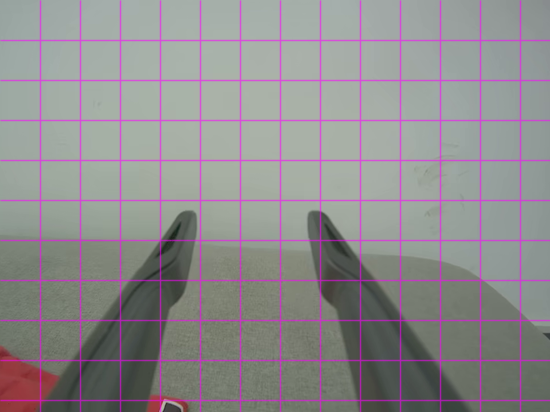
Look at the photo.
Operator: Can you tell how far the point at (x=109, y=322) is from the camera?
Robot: 6.2 centimeters or so.
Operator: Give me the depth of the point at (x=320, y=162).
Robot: 61.6 centimeters, roughly.
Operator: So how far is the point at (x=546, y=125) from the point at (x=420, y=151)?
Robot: They're about 23.9 centimeters apart.
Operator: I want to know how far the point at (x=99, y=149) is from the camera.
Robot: Looks like 62.3 centimeters.
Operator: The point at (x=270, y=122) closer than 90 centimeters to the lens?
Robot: yes
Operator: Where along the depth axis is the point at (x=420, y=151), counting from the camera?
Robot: Close to 60.1 centimeters.
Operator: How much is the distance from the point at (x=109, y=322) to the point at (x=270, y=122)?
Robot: The distance is about 56.7 centimeters.
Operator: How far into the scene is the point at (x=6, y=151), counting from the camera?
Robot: Looks like 63.7 centimeters.
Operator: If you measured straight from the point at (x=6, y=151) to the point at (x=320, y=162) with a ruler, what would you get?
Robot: About 78.1 centimeters, straight-line.
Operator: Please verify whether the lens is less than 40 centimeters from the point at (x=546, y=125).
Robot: no
